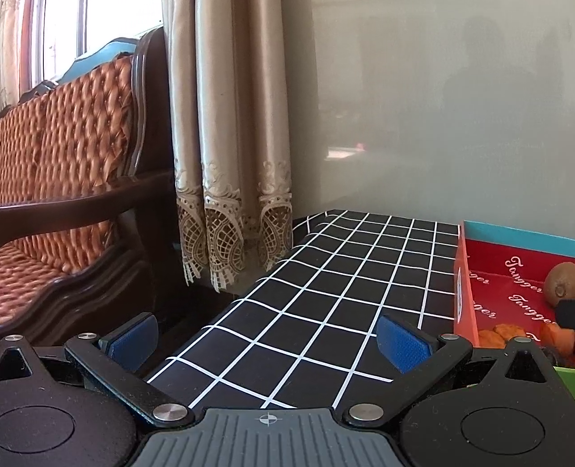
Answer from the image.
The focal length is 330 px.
Input: Checking: how far is the surface at (393, 456) from my camera right now? Reply in plain English.
Output: I'd say 5 centimeters.
Input: Is the surface at (472, 40) out past 79 centimeters from the camera?
Output: no
Input: At what distance from the camera does the surface at (356, 206) appear? Reply in plain English.
Output: It's 60 centimeters away.
Input: Out of the surface at (388, 326) and the surface at (407, 71), which one is the farther away? Reply in plain English.
Output: The surface at (407, 71) is the more distant one.
Input: Please estimate how far the surface at (249, 210) lies from the surface at (388, 326). Reply in plain English.
Output: It's about 49 centimeters.
